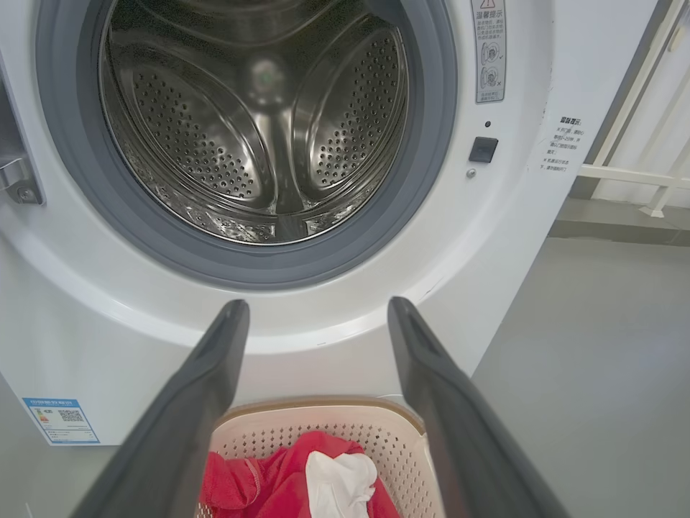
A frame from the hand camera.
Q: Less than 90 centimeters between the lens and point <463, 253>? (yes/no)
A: Yes
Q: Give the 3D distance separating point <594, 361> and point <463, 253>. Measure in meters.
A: Roughly 0.695 meters
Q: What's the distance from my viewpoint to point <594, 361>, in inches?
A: Roughly 33.1 inches
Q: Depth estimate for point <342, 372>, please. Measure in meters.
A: Roughly 0.451 meters
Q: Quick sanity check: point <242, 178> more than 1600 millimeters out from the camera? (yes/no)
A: No
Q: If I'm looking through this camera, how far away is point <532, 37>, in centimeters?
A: Roughly 28.9 centimeters
